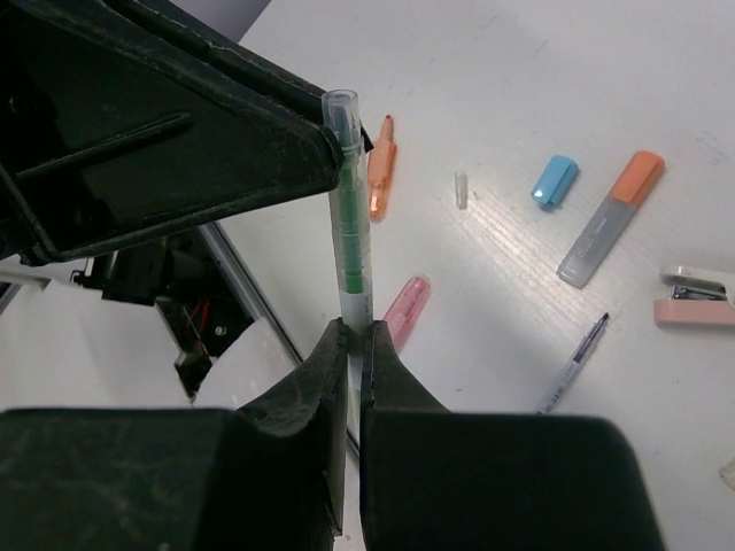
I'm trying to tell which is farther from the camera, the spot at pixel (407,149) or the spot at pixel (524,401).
The spot at pixel (407,149) is farther.
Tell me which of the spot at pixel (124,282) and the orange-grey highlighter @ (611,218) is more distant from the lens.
The spot at pixel (124,282) lies farther out.
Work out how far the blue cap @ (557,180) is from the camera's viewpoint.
About 14.7 inches.
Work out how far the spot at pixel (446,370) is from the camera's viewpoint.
I'd say 15.8 inches.
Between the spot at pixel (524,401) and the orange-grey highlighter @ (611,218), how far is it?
That's roughly 6.3 inches.
